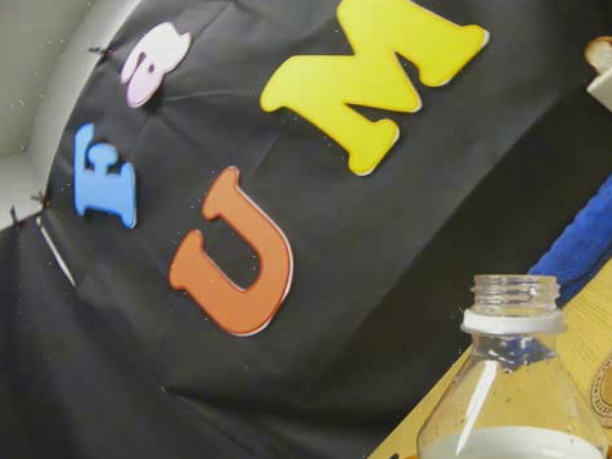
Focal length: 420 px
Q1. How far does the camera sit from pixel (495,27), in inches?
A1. 21.2in

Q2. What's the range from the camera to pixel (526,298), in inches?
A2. 3.6in

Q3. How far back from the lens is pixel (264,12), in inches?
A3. 28.6in

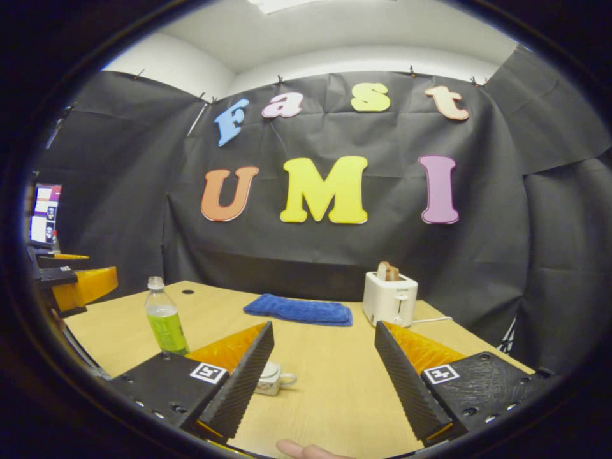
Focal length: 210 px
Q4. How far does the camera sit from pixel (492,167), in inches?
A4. 21.8in

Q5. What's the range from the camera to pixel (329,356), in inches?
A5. 15.3in

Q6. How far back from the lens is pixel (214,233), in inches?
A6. 36.9in

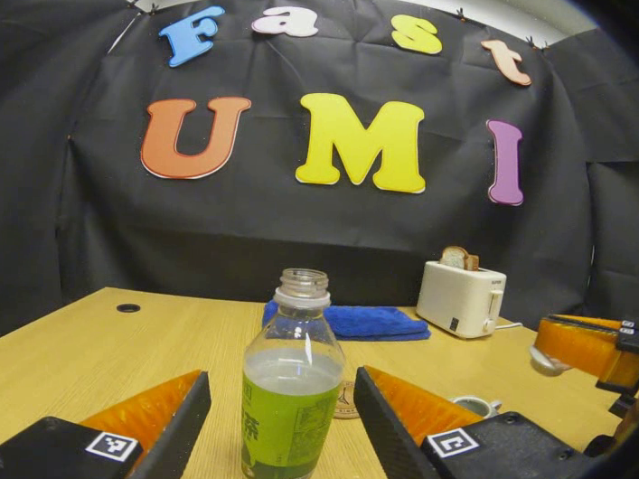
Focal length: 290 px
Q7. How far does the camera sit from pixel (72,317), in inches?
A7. 14.5in

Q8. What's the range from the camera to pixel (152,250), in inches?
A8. 25.0in

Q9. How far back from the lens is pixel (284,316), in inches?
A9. 5.3in

